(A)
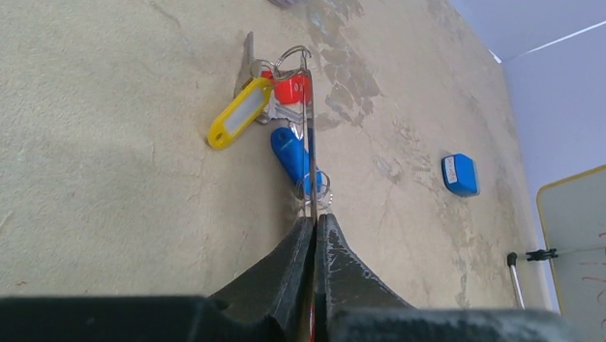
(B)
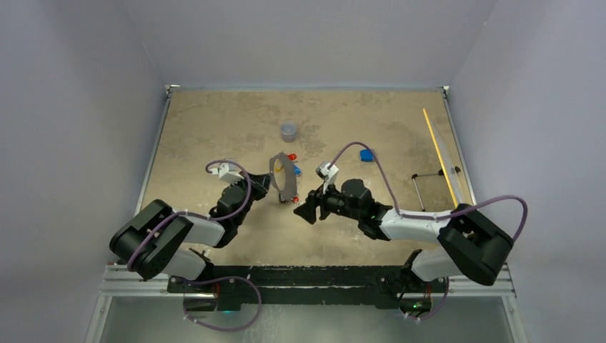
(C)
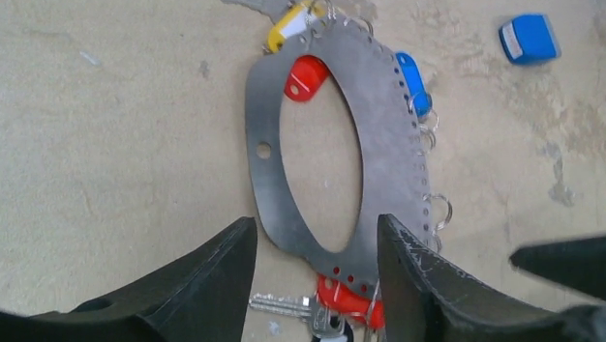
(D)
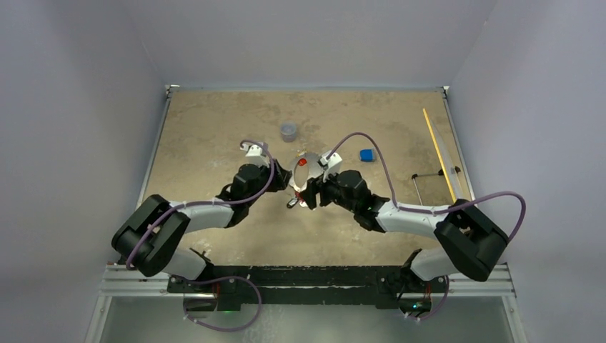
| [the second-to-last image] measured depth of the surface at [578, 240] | 173 millimetres |
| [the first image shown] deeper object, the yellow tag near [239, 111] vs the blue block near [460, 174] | The blue block |
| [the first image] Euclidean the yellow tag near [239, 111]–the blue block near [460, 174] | 296 millimetres |
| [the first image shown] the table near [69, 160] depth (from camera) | 174 millimetres |
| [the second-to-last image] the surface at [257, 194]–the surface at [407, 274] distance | 135 millimetres |
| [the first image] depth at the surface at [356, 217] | 310 millimetres |
